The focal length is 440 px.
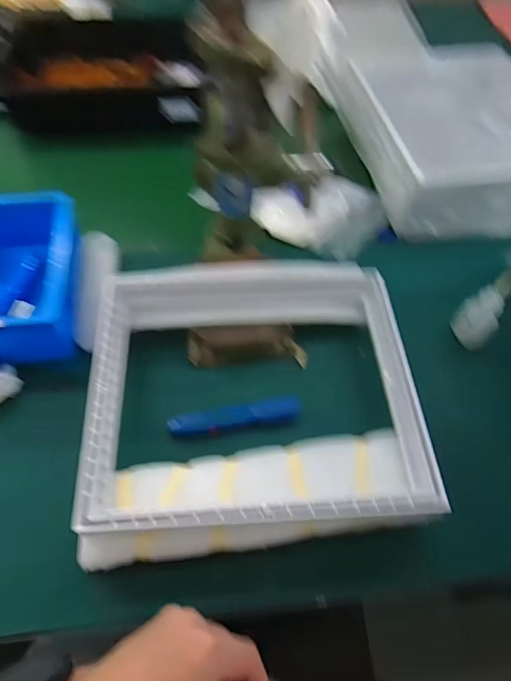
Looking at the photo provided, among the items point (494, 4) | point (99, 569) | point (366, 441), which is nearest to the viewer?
point (99, 569)

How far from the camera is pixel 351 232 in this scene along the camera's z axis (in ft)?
2.041

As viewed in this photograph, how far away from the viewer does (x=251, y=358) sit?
1.727 feet

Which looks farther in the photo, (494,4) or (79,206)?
(494,4)

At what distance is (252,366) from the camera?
527mm

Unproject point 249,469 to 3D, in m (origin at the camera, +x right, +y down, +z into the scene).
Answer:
(-0.006, 0.125, 0.429)

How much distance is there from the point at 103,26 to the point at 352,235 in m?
0.703

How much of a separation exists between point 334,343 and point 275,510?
224mm

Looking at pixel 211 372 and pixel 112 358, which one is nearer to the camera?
pixel 112 358

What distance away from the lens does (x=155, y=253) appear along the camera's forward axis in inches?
33.45

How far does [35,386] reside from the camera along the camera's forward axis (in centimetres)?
52.3

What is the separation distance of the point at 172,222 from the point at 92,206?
14.5 cm

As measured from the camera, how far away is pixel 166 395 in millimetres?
511

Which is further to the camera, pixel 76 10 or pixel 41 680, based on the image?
pixel 76 10

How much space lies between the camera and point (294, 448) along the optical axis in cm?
44.4

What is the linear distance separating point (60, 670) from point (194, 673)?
0.085 m

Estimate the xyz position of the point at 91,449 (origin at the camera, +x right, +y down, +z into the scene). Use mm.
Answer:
(-151, 101, 408)

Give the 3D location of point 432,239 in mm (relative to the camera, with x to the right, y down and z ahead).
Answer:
(253, -144, 635)

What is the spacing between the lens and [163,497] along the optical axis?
16.13 inches

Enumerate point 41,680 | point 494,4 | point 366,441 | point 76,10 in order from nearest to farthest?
point 41,680, point 366,441, point 76,10, point 494,4

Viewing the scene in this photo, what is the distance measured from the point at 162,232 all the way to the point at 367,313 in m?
0.483

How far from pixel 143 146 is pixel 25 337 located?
1.477 ft

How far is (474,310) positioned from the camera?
0.525 metres
